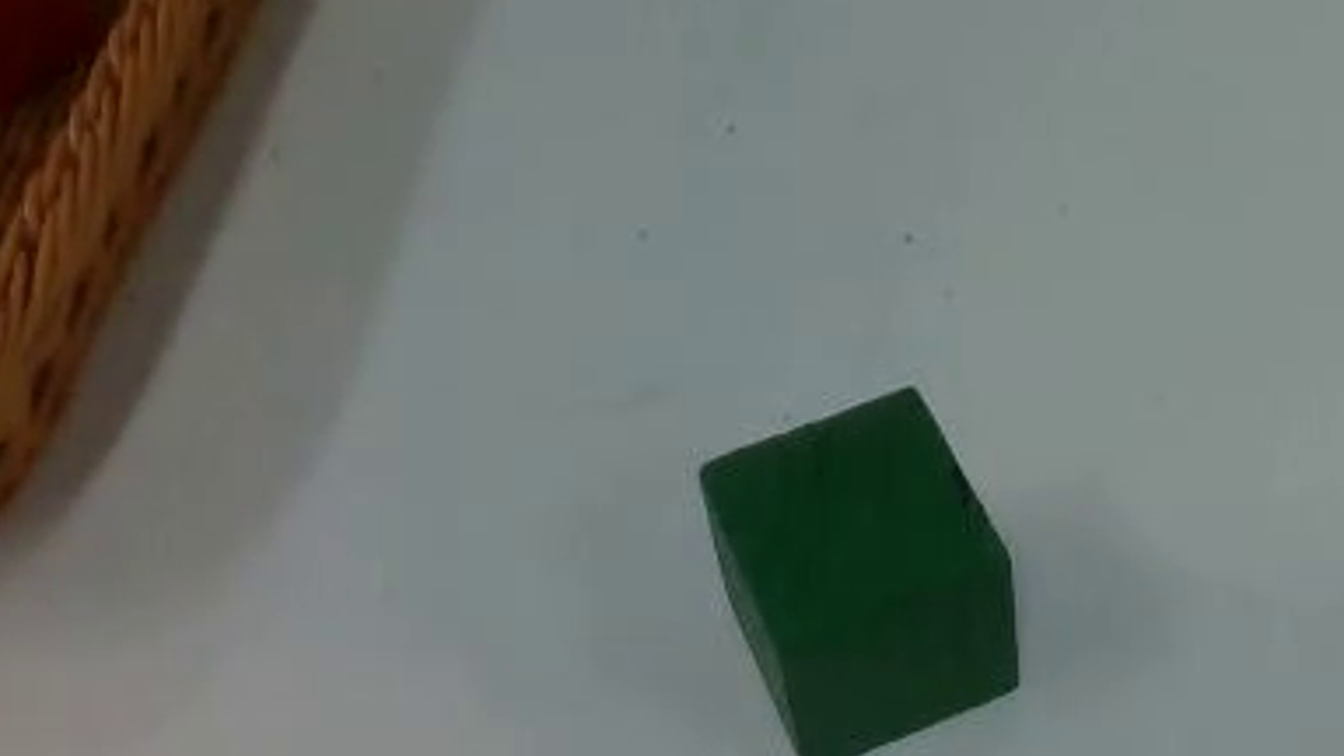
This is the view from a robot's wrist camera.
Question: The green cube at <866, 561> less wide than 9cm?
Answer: Yes.

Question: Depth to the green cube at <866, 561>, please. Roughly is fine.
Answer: Approximately 41cm.

